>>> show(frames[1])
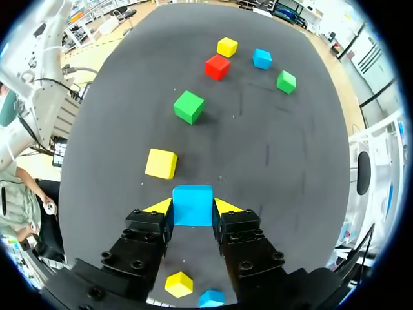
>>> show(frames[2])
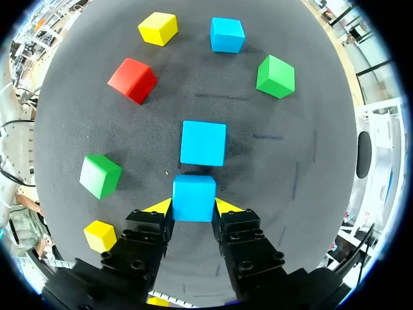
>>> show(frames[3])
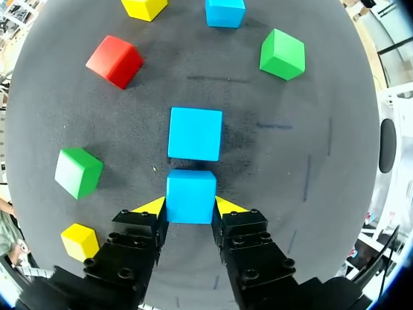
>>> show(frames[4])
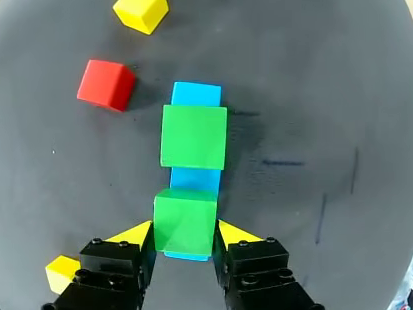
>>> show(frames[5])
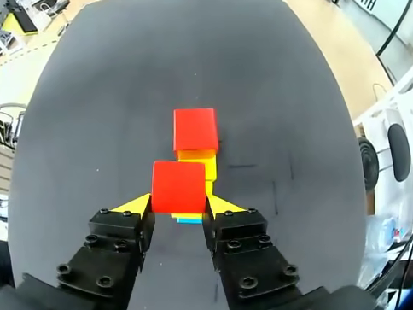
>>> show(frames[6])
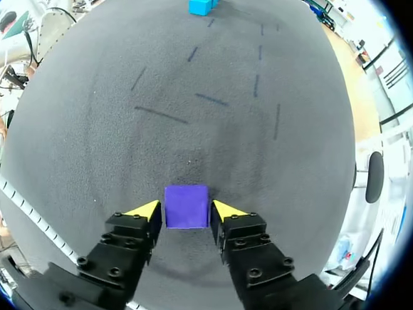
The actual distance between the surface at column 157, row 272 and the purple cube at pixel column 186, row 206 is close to 9.6 cm.
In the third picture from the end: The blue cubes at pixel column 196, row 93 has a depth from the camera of 12.5 cm.
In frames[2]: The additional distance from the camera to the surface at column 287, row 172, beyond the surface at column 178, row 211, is 3.7 cm.
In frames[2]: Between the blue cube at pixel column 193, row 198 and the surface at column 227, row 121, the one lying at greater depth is the surface at column 227, row 121.
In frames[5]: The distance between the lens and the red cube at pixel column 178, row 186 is 9.7 cm.
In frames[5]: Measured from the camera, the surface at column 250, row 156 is 24.1 cm away.
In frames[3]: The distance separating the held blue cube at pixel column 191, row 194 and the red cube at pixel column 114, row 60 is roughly 10.2 cm.
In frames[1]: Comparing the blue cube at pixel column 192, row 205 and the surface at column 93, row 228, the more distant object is the surface at column 93, row 228.
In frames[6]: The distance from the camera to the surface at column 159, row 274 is 11.4 cm.
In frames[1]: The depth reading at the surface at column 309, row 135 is 19.0 cm.
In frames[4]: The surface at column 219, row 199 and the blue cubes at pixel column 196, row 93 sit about 8.0 cm from each other.
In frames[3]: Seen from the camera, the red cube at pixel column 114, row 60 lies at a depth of 8.0 cm.
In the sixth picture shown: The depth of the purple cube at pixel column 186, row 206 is 9.5 cm.
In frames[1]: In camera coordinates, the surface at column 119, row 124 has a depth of 19.6 cm.
